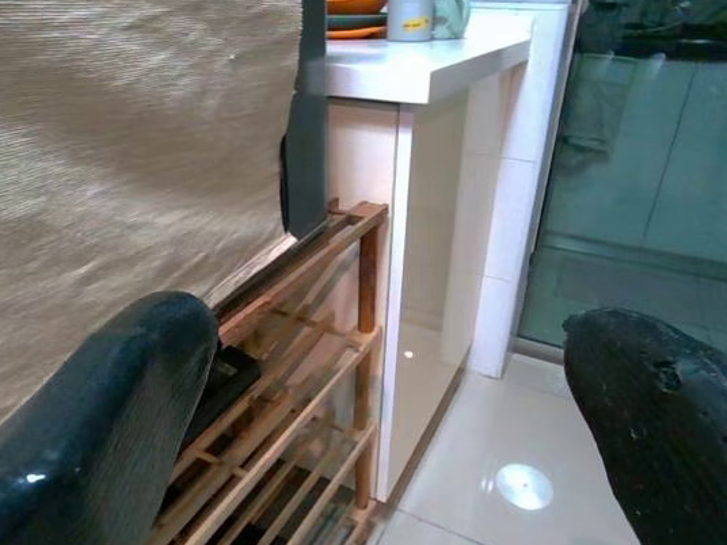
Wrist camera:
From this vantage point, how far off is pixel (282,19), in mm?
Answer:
401 millimetres
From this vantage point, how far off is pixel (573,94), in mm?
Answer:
1163 millimetres
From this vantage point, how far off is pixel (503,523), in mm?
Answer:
983 millimetres
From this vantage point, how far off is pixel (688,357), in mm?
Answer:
73 millimetres
